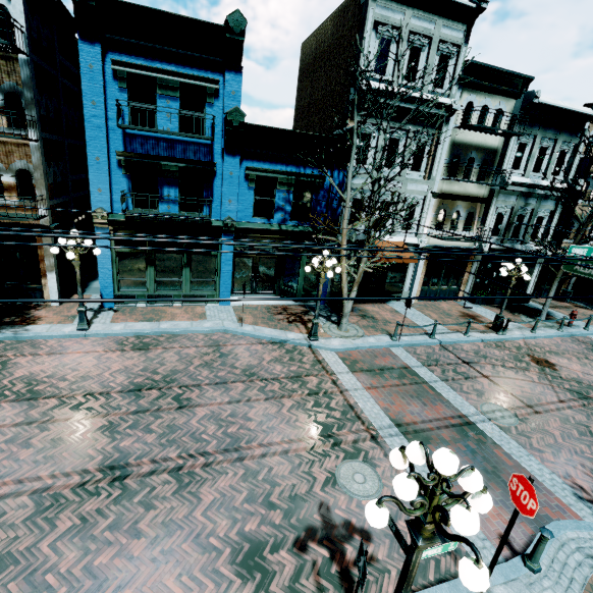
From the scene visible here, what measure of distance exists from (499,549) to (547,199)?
21.1 meters

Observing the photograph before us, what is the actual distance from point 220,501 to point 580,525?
7.51 metres

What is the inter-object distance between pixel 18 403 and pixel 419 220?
18.1 metres

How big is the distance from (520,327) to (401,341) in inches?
313

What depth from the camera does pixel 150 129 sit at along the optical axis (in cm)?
1107

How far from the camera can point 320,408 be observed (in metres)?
9.70

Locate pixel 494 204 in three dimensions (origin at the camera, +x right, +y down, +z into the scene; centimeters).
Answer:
(1115, -524, 1868)

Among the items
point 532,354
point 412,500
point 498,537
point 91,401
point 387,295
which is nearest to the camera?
point 412,500

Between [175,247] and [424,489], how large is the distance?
13121 millimetres

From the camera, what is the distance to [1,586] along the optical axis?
4.90 m

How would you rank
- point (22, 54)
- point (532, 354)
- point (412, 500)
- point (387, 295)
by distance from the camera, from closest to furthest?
point (412, 500) < point (22, 54) < point (532, 354) < point (387, 295)

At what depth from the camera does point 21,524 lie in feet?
18.8

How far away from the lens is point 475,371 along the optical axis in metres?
12.9

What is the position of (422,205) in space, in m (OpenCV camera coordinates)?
(6.69, -4.90, 17.54)

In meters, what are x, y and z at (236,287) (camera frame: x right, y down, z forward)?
(-3.10, -0.47, 16.67)

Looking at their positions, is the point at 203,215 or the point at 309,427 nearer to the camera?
the point at 309,427

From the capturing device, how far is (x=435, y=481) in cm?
345

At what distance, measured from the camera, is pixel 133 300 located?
285cm

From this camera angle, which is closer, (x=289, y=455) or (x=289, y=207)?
(x=289, y=455)

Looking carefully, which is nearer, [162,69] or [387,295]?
[162,69]

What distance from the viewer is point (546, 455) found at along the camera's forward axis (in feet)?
29.8

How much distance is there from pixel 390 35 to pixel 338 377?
47.8ft

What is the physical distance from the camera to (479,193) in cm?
1853
